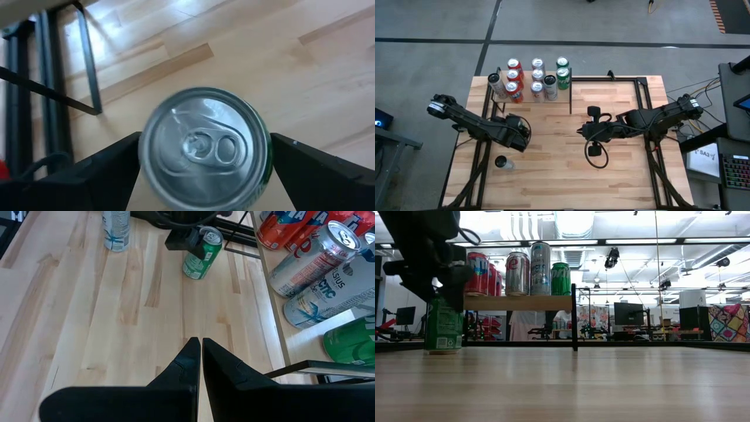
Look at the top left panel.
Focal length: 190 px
**Question:** Are the gripper fingertips closer than 2in to the green soda can at <204, 146>? Yes or no?
**Answer:** yes

